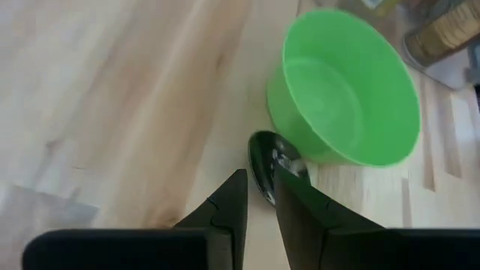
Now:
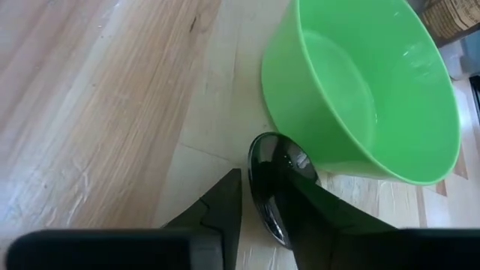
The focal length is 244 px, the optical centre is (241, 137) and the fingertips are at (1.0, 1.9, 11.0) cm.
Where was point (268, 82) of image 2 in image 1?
[271, 97]
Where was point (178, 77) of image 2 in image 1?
[210, 97]
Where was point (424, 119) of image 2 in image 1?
[397, 124]
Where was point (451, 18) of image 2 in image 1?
[441, 38]
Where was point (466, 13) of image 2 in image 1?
[452, 34]
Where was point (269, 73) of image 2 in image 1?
[271, 91]
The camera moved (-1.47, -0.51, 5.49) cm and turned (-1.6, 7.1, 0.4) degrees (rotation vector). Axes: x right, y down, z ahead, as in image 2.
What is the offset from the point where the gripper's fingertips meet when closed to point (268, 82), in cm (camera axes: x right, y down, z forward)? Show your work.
Match in image 1: (271, 97)
Lens distortion: small
With the camera's turn undone = (271, 97) rotated by (1.6, -7.1, -0.4) degrees = (240, 90)
Shift in x = 240 − 268 = -28 px
Pixels from centre = 240 − 241 = -1 px
Depth = (focal length × move right − pixels from centre × move ahead) ÷ shift = (244 × (-1.47) − (-1) × 5.49) ÷ (-28) = (-358.68 − (-5.49)) ÷ (-28) = -353.19 ÷ (-28) = 12.6 cm
Right of the camera = (x − centre x) × depth ÷ focal length = (268 − 241) × 12.6 ÷ 244 = 1.4 cm
Down from the camera = (y − centre y) × depth ÷ focal length = (82 − 137) × 12.6 ÷ 244 = -2.8 cm
From the fingertips = (right, down, depth) − fingertips = (1.4, -2.8, 12.6) − (1.0, 1.9, 11.0) = (0.4, -4.7, 1.6) cm
Is that point where the fingertips would close? no
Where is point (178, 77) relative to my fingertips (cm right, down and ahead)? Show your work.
Match in image 1: (210, 97)
Lens distortion: small
With the camera's turn undone = (210, 97) rotated by (1.6, -7.1, -0.4) degrees = (178, 89)
Shift in y = 89 − 77 = 12 px
Pixels from centre = 89 − 137 = -48 px
Depth = (focal length × move down − pixels from centre × move ahead) ÷ shift = (244 × (-0.51) − (-48) × 5.49) ÷ 12 = (-124.44 − (-263.52)) ÷ 12 = 139.08 ÷ 12 = 11.6 cm
Right of the camera = (x − centre x) × depth ÷ focal length = (178 − 241) × 11.6 ÷ 244 = -3.0 cm
Down from the camera = (y − centre y) × depth ÷ focal length = (77 − 137) × 11.6 ÷ 244 = -2.9 cm
From the fingertips = (right, down, depth) − fingertips = (-3.0, -2.9, 11.6) − (1.0, 1.9, 11.0) = (-4.0, -4.8, 0.6) cm
Is that point where the fingertips would close? no
